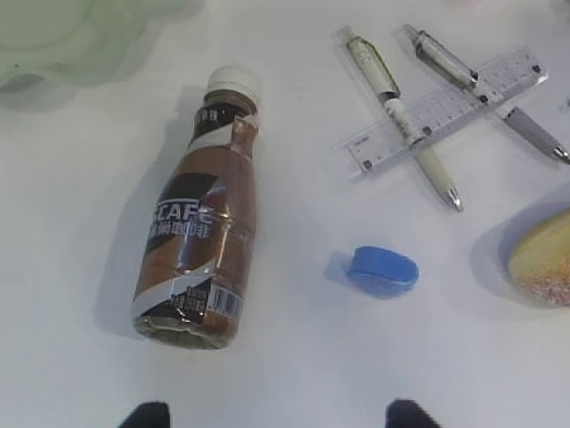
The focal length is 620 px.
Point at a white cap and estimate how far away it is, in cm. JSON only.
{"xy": [236, 78], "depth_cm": 37.0}
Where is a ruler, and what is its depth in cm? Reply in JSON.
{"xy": [444, 112], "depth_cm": 42.2}
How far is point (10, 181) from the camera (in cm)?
37.4
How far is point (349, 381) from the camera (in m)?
0.379
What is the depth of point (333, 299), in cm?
38.9
